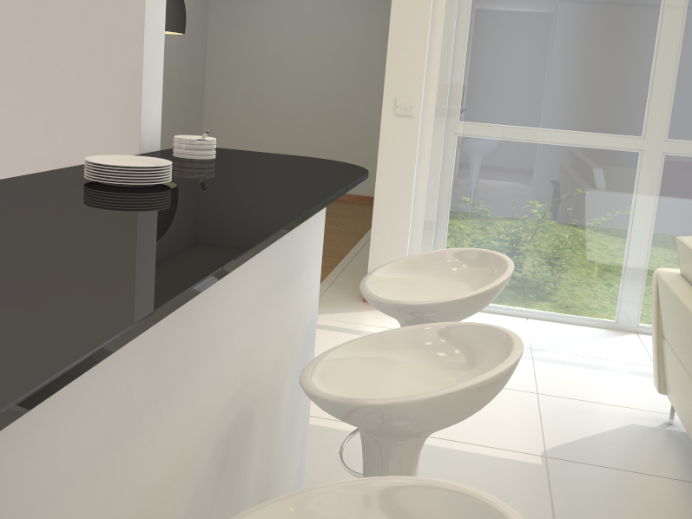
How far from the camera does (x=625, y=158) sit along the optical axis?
496 centimetres

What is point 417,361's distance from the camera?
1740 mm

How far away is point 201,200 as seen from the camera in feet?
5.56

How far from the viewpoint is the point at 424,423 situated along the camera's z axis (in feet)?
4.67

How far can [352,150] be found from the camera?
30.7ft

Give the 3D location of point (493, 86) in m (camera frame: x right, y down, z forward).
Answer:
(0.97, -1.13, 5.01)

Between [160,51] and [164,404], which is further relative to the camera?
[160,51]

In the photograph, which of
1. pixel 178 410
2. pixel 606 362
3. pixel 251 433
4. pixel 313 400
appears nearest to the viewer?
pixel 178 410

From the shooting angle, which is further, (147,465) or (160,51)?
(160,51)

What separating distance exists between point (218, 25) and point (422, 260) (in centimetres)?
766

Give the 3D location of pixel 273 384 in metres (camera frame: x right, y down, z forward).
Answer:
(-0.19, 0.32, 2.01)

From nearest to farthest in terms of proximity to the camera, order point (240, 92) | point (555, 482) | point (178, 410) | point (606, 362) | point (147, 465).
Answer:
point (147, 465)
point (178, 410)
point (555, 482)
point (606, 362)
point (240, 92)

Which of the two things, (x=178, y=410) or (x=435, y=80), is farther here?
(x=435, y=80)

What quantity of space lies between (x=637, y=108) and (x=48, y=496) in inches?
184

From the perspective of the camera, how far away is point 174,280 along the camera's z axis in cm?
106

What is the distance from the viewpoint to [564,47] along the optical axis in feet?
16.0

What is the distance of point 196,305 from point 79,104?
54.5 inches

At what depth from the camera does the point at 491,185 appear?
5.15 m

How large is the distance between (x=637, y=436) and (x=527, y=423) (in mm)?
492

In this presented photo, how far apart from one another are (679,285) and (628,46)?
208 centimetres

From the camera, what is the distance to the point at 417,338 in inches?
70.2

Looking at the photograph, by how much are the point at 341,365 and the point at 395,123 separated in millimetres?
3547

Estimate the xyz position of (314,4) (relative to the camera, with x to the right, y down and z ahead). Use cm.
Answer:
(-37, -306, 906)
